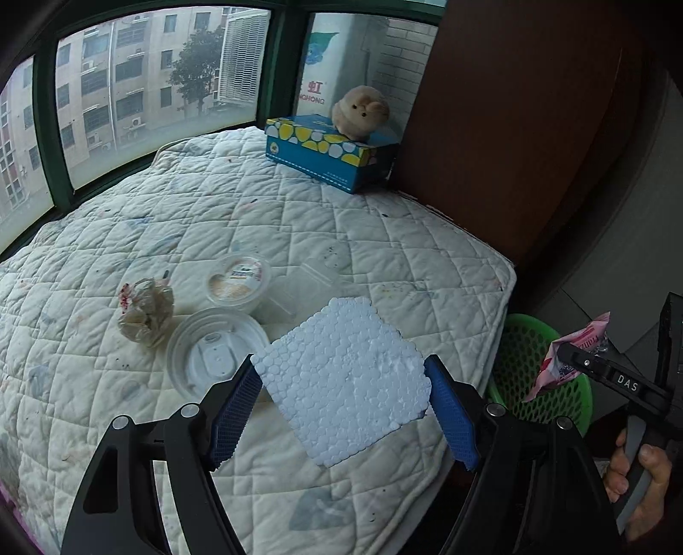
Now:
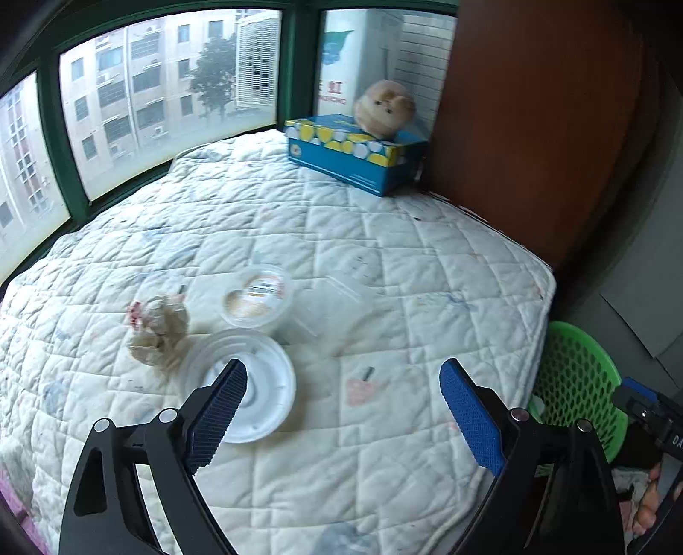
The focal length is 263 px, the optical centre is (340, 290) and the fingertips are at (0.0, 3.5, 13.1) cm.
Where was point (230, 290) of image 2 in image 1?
[212, 274]
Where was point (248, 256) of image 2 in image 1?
[228, 245]
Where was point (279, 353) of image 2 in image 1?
[258, 330]
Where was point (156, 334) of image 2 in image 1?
[145, 313]
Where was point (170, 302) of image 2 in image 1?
[157, 284]
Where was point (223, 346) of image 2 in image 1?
[206, 324]
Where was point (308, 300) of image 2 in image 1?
[284, 284]
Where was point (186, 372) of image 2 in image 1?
[171, 349]
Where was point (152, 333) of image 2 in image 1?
[142, 311]
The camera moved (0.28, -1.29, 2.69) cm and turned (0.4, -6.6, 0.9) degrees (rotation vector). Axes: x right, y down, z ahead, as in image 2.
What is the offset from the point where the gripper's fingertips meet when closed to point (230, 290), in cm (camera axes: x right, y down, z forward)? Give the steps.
Match in image 1: (212, 274)
Lens distortion: too large to triangulate
Depth ≈ 22.6 cm
Right of the camera ≈ -10.1 cm
Down from the camera ≈ 0.0 cm
Offset = (right, down, depth) - fingertips = (-10.1, 0.0, 22.6) - (0.0, 3.5, 13.1) = (-10.1, -3.5, 9.5) cm
Between the fingers? no
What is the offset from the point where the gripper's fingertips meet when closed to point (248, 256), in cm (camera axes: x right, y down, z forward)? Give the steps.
Match in image 1: (228, 245)
Lens distortion: too large to triangulate
Depth ≈ 29.5 cm
Right of the camera ≈ -10.9 cm
Down from the camera ≈ -4.0 cm
Offset = (right, down, depth) - fingertips = (-10.9, -4.0, 29.5) - (0.0, 3.5, 13.1) = (-10.9, -7.5, 16.4) cm
Between the fingers? no
